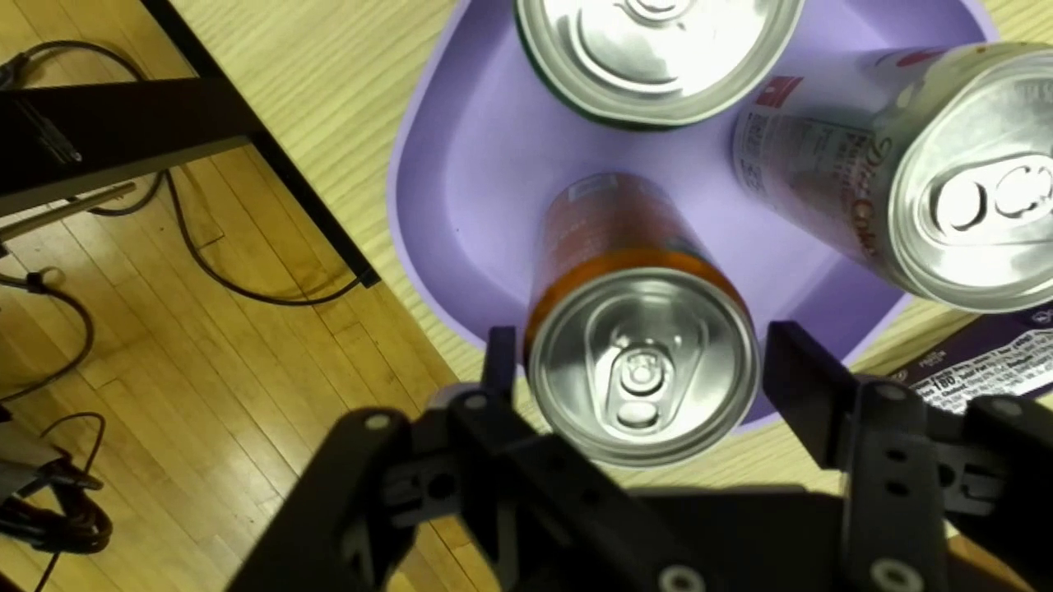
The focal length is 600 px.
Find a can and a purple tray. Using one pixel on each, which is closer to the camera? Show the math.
Can: pixel (642, 358), depth ≈ 13.8 cm
Purple tray: pixel (495, 146), depth ≈ 22.4 cm
Depths: 13.8 < 22.4
Closer to the camera: can
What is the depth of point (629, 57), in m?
0.12
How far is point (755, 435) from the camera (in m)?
0.27
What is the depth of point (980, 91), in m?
0.12
